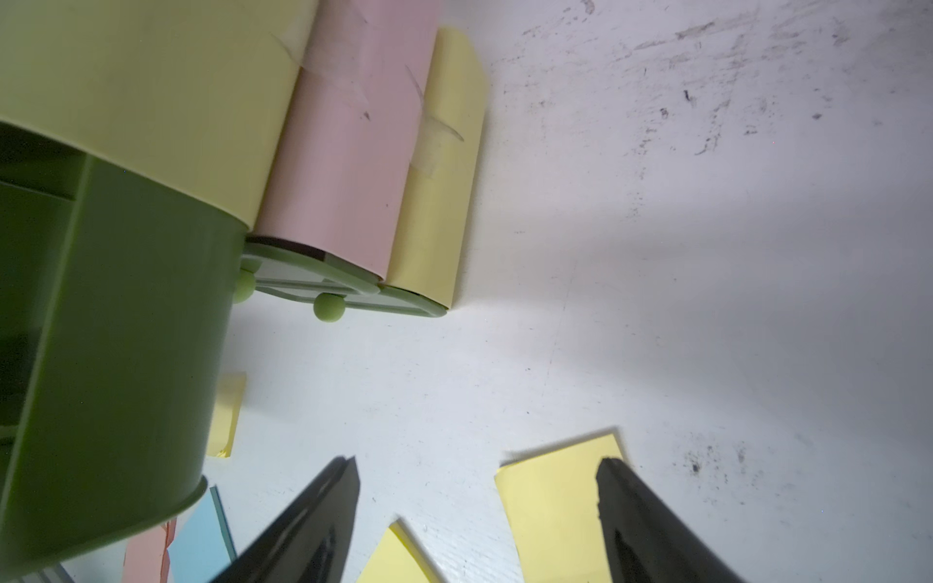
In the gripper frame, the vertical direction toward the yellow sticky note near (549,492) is down.
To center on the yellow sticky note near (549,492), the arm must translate right.
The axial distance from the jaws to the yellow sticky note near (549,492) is 6.4 cm.
